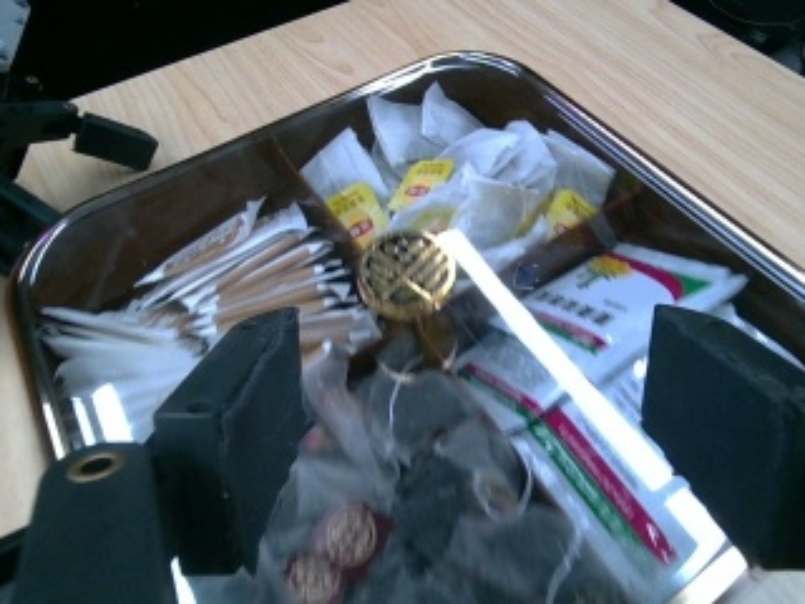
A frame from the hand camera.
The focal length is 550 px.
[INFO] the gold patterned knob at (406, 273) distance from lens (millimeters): 179
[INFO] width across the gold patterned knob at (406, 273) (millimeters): 32
